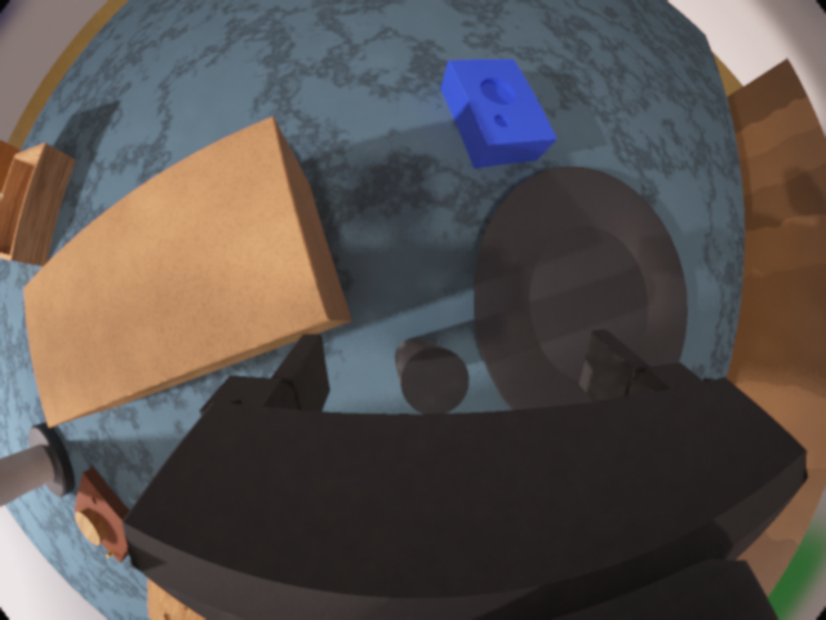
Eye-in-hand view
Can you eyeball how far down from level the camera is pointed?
about 85°
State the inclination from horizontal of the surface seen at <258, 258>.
about 0°
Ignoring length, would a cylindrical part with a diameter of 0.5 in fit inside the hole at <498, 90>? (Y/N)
Y
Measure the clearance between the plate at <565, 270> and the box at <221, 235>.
about 3.0 in
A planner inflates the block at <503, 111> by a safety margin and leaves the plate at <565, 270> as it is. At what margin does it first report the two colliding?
about 0.6 in
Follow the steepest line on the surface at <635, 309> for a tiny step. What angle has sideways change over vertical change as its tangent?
about 90°
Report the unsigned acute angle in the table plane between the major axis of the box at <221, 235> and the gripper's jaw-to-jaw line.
about 19°
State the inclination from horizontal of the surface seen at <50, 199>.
about 90°
